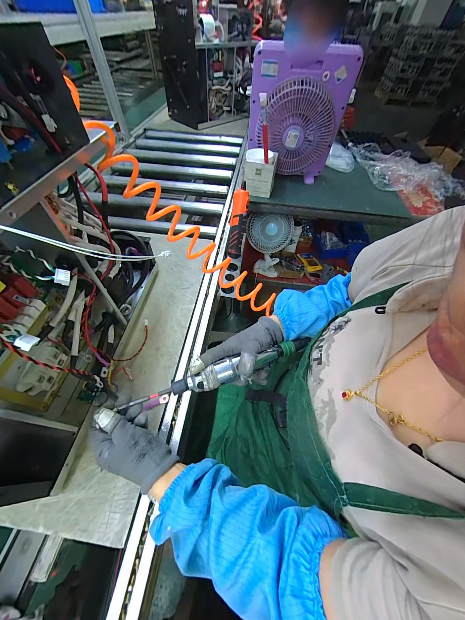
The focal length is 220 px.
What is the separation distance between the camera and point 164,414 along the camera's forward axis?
0.413m

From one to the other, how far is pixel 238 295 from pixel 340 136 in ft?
4.175

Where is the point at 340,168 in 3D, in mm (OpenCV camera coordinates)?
(483, -634, 968)

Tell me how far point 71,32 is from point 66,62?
1.172 metres

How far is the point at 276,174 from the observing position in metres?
0.841

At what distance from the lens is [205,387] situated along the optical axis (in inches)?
13.22

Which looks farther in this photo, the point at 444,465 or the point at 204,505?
the point at 204,505

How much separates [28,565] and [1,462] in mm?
299

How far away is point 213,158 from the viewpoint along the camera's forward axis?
1.083 m

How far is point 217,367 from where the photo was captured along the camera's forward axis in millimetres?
347

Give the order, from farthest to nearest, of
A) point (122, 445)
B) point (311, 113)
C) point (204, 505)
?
1. point (311, 113)
2. point (122, 445)
3. point (204, 505)

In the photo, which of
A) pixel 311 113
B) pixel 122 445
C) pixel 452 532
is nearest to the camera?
pixel 452 532

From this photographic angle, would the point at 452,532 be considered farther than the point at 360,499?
No

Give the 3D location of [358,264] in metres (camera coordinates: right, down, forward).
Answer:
(0.199, -0.072, 0.340)

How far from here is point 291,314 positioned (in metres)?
0.384

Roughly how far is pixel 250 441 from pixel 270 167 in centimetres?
80.9

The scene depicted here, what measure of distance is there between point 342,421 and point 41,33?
20.42 inches

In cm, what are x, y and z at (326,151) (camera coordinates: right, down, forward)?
(35.1, -59.3, 80.7)

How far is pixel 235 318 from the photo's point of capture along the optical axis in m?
1.335

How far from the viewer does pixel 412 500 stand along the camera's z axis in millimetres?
147

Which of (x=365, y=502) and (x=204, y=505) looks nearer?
(x=365, y=502)

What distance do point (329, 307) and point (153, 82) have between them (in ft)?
8.756

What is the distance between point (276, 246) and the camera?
1009 millimetres
